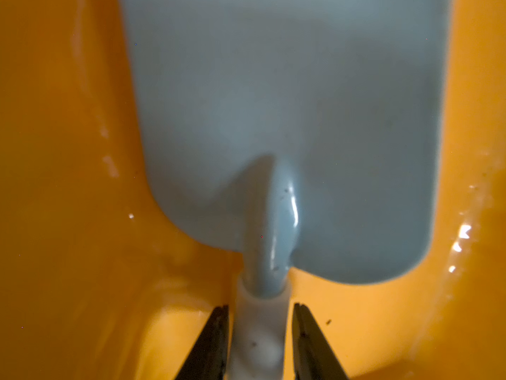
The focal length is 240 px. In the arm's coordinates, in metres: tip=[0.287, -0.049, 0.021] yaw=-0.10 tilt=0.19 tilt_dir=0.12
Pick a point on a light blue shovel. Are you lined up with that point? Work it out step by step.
Light blue shovel: at (287, 101)
Going straight down, the gripper lands at: (261, 315)
Gap right in the image ≈ 0.006 m
Gap up in the image ≈ 0.077 m
Image right, in the arm's axes = (cos(yaw), sin(yaw)) = (cos(-0.10), sin(-0.10)) = (0.995, -0.100)
Image up, in the arm's axes = (-sin(yaw), cos(yaw)) = (0.100, 0.995)
Move = gap right × image right + gap up × image up = 0.006 × (0.995, -0.100) + 0.077 × (0.100, 0.995) = (0.014, 0.076) m
Target = tip + move = (0.287, -0.049) + (0.014, 0.076) = (0.301, 0.027) m
Distance to move = √(0.014² + 0.076²) = 0.077 m
Lined up (within 0.02 m)? 0.077 ≥ 0.02, so no
